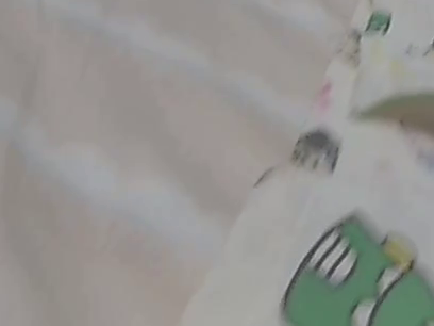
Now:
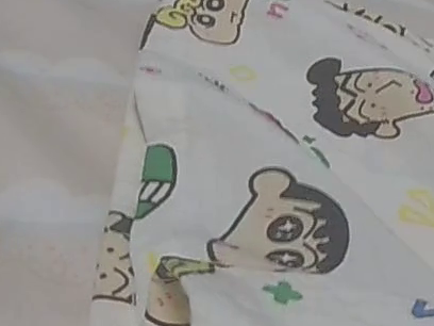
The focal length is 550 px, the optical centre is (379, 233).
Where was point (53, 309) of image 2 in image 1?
[306, 57]
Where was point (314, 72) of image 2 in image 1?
out of view
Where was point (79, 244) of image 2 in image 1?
[325, 38]
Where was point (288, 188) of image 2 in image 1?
out of view
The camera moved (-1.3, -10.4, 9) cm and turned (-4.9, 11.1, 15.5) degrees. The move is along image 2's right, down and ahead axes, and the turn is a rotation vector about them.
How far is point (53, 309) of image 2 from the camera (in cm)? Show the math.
Same point in image 1: (306, 57)
Lens distortion: too large to triangulate
Depth by eye ≈ 13.7 cm
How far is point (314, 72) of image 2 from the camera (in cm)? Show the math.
Same point in image 1: out of view, so can't triangulate
Depth by eye ≈ 24.0 cm
